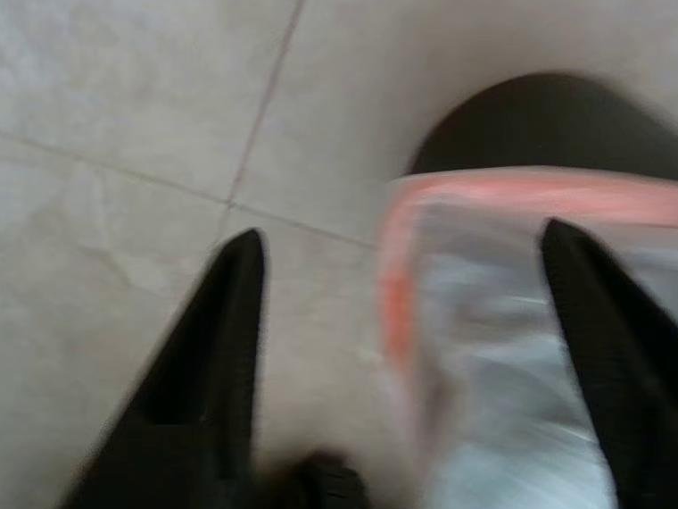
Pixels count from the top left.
Prompt: Is the surface at (293, 316) or is the surface at (82, 446) the farther one from the camera? Return JSON.
Response: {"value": "surface at (82, 446)"}

Prompt: Is the surface at (275, 212) or is the surface at (373, 430) the farther one from the camera? Return JSON.
Response: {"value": "surface at (373, 430)"}

Prompt: Give me the direct distance from the surface at (17, 224) to the surface at (275, 212). (Unit: inches) A rough figure will do. Return JSON.
Response: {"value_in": 8}

Prompt: Tell me the distance from the viewpoint to the surface at (17, 224). (Unit: inches) A rough figure will do. Return JSON.
Response: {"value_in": 18}

Prompt: Please tell me the depth of the surface at (426, 95) as seen from the camera. (Unit: inches) A rough figure will do. Return JSON.
Response: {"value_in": 16}

Prompt: Compute the norm of the vector from the surface at (82, 446) to the surface at (373, 430). (Unit: inches) A rough figure will do. Return JSON.
Response: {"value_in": 12}

